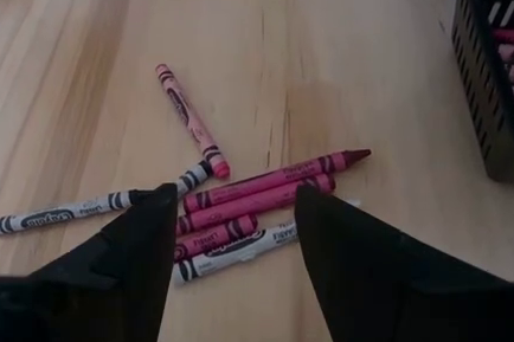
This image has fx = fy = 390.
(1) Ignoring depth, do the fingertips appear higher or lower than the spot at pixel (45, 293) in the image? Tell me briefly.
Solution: In the image, the fingertips appear higher than the spot at pixel (45, 293).
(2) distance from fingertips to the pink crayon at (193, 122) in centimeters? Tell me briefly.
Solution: About 10.3 centimetres straight-line.
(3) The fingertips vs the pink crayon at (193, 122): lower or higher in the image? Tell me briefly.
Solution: The fingertips are lower in the image.
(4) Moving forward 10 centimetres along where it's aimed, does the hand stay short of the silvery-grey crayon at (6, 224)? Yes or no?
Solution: No
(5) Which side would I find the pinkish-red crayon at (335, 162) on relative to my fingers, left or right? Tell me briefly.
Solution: Easy: right.
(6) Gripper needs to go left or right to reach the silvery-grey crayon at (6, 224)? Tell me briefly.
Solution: Left, that's it.
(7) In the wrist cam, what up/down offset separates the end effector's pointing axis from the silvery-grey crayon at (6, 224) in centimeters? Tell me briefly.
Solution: Looks like 5.4 centimetres down.
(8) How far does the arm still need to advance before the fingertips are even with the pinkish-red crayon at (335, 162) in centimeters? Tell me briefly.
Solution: It's 6.8 centimetres.
